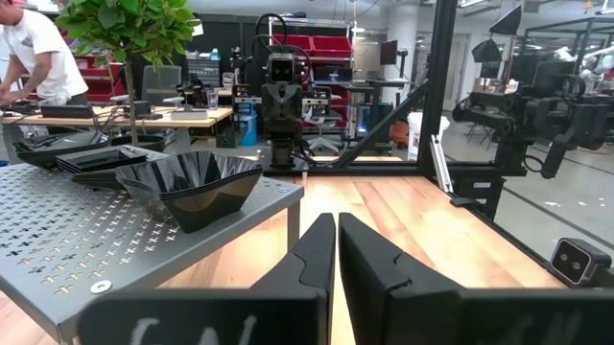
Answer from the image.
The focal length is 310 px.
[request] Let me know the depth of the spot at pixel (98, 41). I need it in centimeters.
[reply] 53.9 centimeters
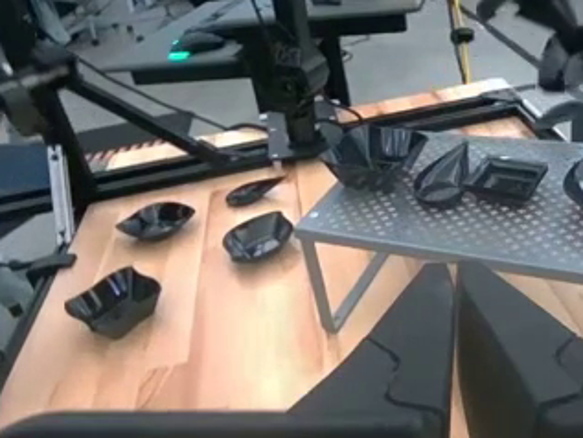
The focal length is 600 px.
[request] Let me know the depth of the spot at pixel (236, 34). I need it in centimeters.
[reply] 139.2 centimeters
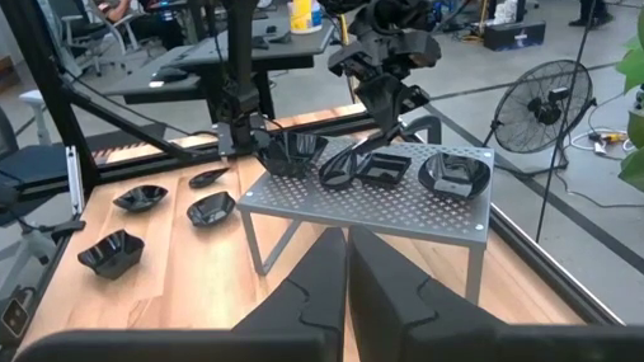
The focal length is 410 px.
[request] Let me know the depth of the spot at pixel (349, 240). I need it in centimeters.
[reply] 9.4 centimeters
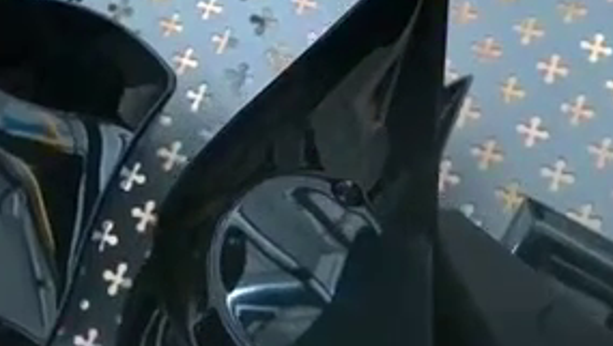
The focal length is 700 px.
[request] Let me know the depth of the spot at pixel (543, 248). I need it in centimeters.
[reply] 13.3 centimeters
